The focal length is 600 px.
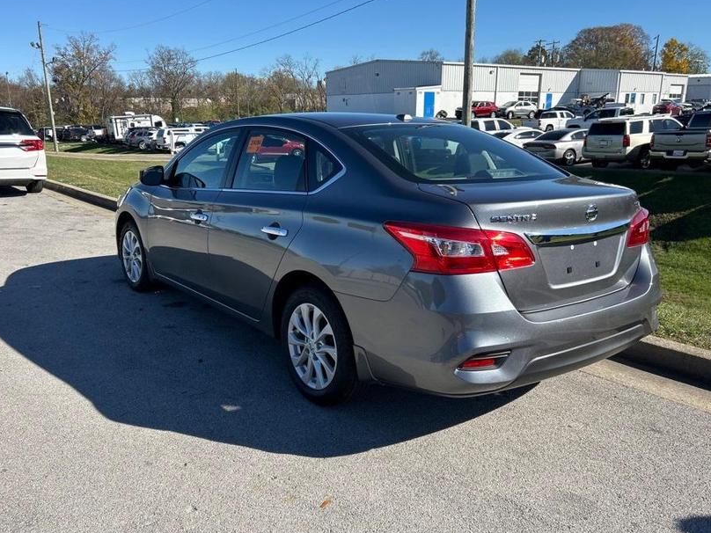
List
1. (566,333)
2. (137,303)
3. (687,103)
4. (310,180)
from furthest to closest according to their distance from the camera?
(687,103) > (137,303) > (310,180) > (566,333)

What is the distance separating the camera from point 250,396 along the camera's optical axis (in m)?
3.74

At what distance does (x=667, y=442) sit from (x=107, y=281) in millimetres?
5323

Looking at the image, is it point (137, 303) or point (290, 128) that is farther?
point (137, 303)

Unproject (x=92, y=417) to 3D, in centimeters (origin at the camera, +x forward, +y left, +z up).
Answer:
(345, 153, -88)

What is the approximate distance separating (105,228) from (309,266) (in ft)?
22.8

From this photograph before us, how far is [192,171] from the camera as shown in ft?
16.1

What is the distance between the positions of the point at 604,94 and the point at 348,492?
77.1 meters

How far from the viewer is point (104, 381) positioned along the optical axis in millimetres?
3909

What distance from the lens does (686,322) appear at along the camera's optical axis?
15.2 feet

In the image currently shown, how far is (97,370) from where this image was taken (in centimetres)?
407

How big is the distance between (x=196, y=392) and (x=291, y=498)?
1.28 metres

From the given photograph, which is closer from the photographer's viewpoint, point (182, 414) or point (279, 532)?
point (279, 532)

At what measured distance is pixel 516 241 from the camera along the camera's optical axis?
2829 millimetres

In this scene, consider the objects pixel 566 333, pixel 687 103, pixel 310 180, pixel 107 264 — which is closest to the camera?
pixel 566 333

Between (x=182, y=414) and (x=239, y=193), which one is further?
(x=239, y=193)

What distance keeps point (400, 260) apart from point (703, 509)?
5.62 ft

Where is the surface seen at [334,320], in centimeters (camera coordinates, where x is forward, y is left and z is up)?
(329, 11, -30)

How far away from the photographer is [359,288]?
3081 millimetres

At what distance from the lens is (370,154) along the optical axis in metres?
3.40

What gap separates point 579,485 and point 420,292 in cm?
118

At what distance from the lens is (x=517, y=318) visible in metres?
2.83

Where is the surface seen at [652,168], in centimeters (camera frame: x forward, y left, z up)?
(1860, -912, 302)
